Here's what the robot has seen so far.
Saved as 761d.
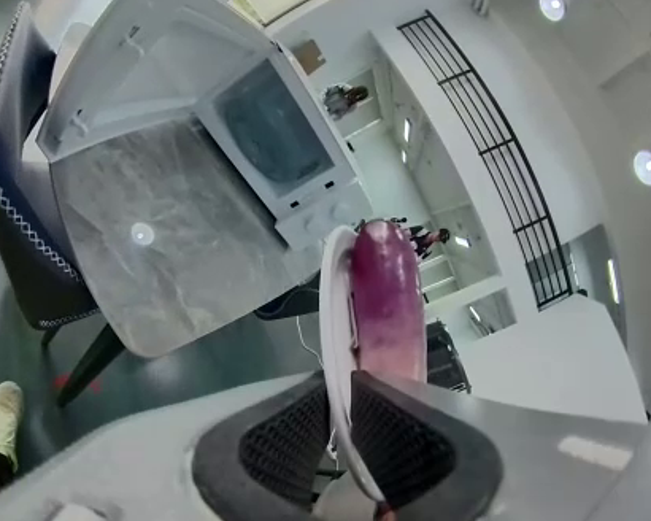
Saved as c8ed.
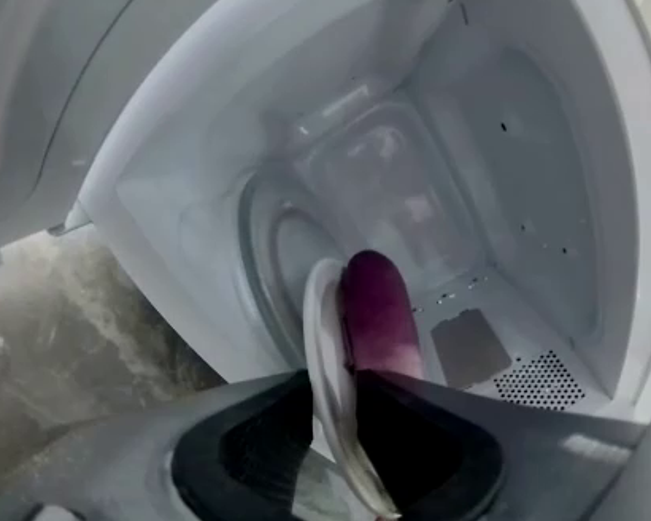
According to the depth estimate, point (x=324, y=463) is 0.15 metres from the camera.
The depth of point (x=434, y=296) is 0.34 metres.
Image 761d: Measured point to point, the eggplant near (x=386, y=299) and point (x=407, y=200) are 5.98 metres apart.
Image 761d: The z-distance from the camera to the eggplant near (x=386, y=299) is 0.13 metres.
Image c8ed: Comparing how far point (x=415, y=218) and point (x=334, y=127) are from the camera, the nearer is point (x=334, y=127).
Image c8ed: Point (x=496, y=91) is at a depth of 0.13 metres.
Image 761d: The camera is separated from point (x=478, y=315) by 4.27 metres.
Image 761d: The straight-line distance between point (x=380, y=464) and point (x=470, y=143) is 4.56 metres.
